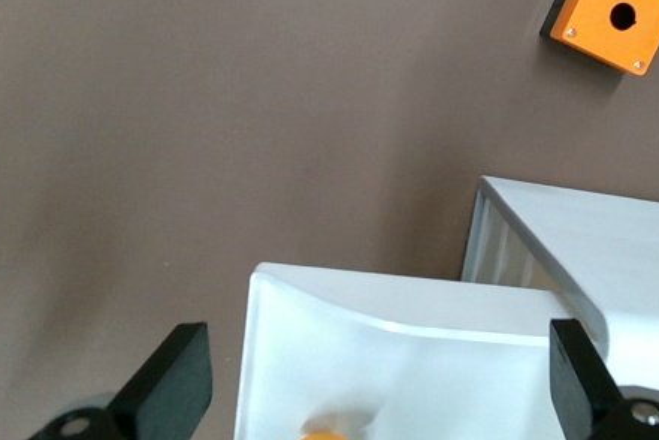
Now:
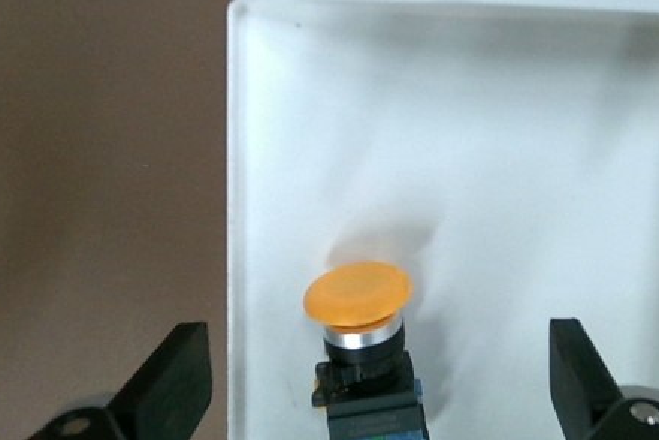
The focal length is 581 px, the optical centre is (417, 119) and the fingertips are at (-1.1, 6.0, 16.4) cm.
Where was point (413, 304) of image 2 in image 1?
out of view
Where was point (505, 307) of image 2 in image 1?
out of view
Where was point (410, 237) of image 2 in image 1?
[359, 417]
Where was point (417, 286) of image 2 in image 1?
out of view
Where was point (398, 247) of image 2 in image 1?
[350, 423]
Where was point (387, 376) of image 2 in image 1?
out of view
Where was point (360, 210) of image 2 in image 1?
[328, 399]
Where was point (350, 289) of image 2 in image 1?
out of view
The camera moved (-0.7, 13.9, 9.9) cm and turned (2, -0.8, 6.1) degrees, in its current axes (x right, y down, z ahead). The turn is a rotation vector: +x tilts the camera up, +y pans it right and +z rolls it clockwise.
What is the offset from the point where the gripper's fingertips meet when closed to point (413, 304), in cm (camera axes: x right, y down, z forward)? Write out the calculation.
Same point in image 1: out of view, so can't triangulate
Estimated depth ~ 22.7 cm
Right of the camera = (x - centre x) * depth / focal length = (413 - 417) * 22.7 / 581 = -0.2 cm
Down from the camera = (y - centre y) * depth / focal length = (304 - 119) * 22.7 / 581 = 7.2 cm
From the fingertips = (right, down, depth) - fingertips = (-0.2, 7.2, 22.7) - (-1.1, 6.0, 16.4) = (0.9, 1.2, 6.3) cm
Between the fingers? no
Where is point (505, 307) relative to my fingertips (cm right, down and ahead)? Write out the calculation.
Same point in image 1: out of view, so can't triangulate
Estimated depth ~ 23.2 cm
Right of the camera = (x - centre x) * depth / focal length = (505 - 417) * 23.2 / 581 = 3.5 cm
Down from the camera = (y - centre y) * depth / focal length = (307 - 119) * 23.2 / 581 = 7.5 cm
From the fingertips = (right, down, depth) - fingertips = (3.5, 7.5, 23.2) - (-1.1, 6.0, 16.4) = (4.6, 1.5, 6.8) cm
Between the fingers? no
